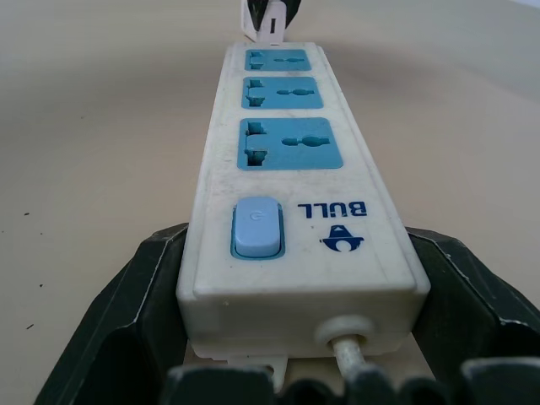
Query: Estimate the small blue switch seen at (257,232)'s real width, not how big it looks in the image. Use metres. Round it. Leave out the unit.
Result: 0.01
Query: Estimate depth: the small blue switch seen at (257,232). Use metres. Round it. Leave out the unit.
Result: 0.07
